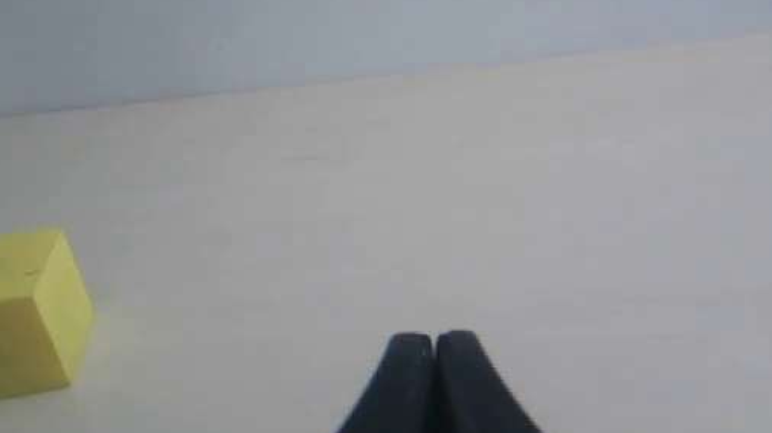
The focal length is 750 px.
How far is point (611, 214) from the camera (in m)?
0.487
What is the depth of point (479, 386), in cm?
9.6
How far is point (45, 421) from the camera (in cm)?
36.8
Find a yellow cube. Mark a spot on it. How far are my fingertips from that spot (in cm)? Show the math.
Where the fingertips would meet: pixel (434, 391), depth ≈ 12.0 cm
Yellow cube: pixel (16, 304), depth ≈ 35.9 cm
Ahead = object depth - fingertip depth = 35.9 - 12.0 = 23.9 cm
Right of the fingertips ≈ -19.5 cm
Down from the fingertips ≈ 2.5 cm
Distance = √(ahead² + right² + down²) = √(23.9² + (-19.5)² + 2.5²) = 30.9 cm
